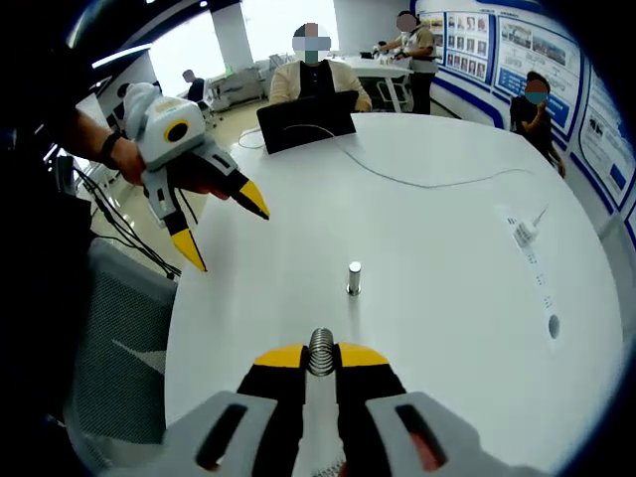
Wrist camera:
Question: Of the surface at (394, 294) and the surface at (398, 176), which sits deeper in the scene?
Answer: surface at (398, 176)

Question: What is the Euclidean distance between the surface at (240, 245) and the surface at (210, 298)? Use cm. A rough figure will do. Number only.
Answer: 9

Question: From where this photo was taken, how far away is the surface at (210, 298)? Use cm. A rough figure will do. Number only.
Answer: 26

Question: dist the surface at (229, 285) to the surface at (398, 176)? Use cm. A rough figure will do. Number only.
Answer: 34

